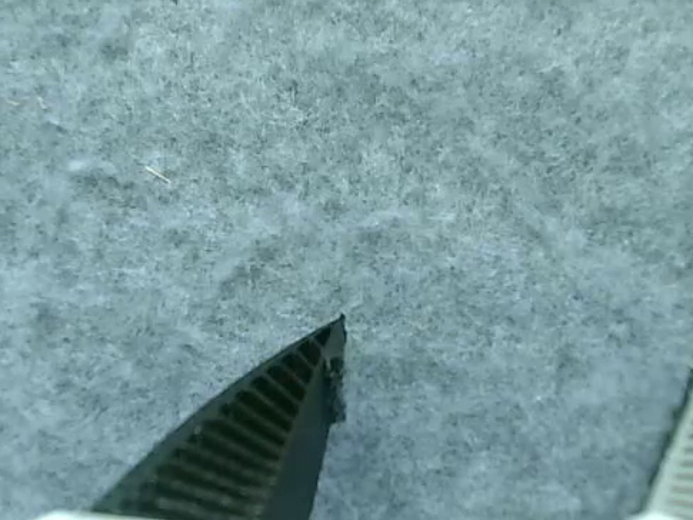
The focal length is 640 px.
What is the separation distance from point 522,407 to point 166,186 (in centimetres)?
8.9

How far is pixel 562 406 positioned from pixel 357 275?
0.049 metres

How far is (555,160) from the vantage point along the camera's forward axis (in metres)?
0.131

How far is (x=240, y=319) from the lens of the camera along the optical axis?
139 mm

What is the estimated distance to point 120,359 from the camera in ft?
0.466

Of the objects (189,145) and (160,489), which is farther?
(189,145)

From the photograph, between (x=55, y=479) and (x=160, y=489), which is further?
(x=55, y=479)

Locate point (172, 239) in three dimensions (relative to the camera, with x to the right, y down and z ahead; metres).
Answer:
(-0.038, -0.005, 0.141)

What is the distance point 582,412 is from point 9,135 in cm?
13.7

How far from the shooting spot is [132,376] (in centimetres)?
14.2

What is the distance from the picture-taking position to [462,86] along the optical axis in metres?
0.134

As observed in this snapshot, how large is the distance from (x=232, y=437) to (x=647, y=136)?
9.9 cm

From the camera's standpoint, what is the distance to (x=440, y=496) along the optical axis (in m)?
0.132

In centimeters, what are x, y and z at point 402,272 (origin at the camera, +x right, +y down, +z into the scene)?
(1.2, 0.3, 13.5)

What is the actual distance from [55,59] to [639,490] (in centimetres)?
15.4

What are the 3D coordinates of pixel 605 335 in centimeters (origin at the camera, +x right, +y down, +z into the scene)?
(5.2, 1.5, 12.9)

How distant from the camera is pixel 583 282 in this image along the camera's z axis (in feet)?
0.427

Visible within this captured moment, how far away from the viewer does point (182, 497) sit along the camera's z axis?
86 mm

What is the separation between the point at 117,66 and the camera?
0.144 meters

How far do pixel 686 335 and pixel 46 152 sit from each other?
5.55 inches
